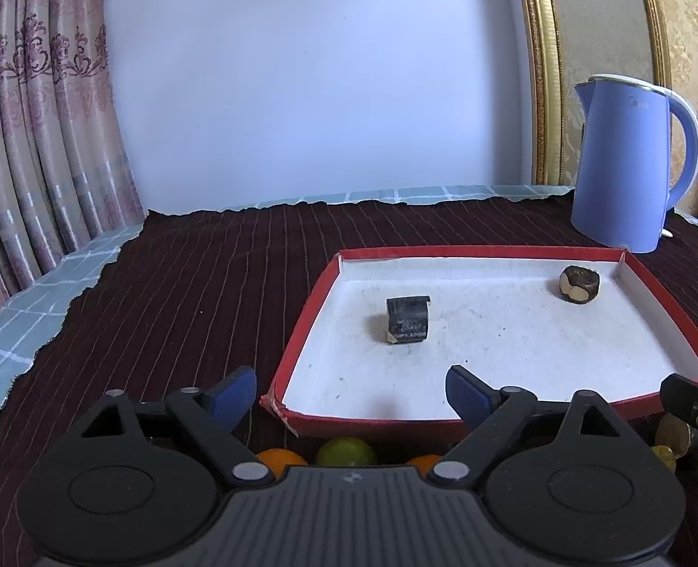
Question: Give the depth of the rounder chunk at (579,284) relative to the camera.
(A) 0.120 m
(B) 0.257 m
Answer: (B) 0.257 m

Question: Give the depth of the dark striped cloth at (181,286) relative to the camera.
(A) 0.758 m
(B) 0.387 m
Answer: (B) 0.387 m

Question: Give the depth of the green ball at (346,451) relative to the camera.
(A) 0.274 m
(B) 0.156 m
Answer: (B) 0.156 m

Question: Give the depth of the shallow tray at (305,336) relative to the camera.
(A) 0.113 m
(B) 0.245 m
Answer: (B) 0.245 m

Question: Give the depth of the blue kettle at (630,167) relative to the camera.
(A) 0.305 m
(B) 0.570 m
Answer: (A) 0.305 m

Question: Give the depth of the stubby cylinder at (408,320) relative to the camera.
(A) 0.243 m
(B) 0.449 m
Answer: (A) 0.243 m

